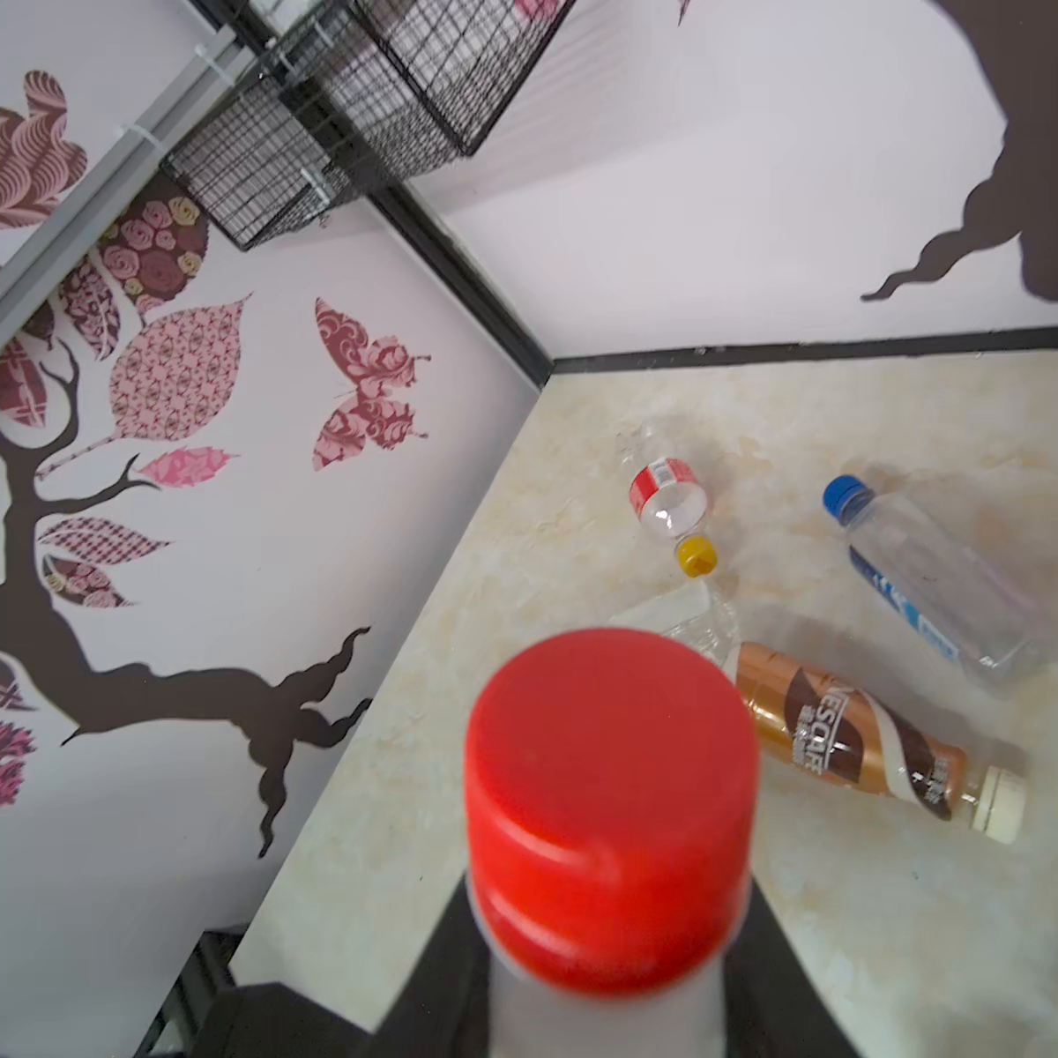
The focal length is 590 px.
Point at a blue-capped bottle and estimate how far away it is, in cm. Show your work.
Position in the image: (977, 619)
Edge pixels: (903, 616), (963, 542)
Size in pixels = √((963 - 903)² + (616 - 542)²) = 95 px
Physical size ≈ 5.4 cm
Depth = focal length × physical size / size in pixels = 590 × 5.4 / 95 = 33.5 cm
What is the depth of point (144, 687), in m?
0.57
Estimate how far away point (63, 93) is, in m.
0.48
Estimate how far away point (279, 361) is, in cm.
62.5
